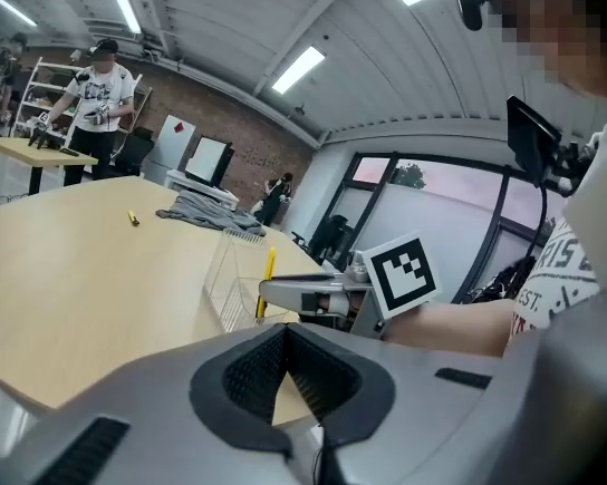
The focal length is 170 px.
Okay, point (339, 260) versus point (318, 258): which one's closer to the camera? Closer: point (318, 258)
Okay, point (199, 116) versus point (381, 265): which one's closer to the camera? Closer: point (381, 265)
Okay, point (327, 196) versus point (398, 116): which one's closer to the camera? Closer: point (398, 116)
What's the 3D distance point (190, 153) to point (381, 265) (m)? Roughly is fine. They're about 4.1 metres apart.
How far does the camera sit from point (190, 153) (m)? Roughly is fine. The depth is 2.8 metres.
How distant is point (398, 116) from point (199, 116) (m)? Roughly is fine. It's about 3.7 metres.
